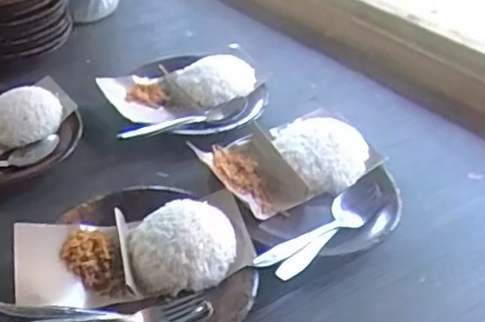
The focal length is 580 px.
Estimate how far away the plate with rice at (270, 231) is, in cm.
60.3
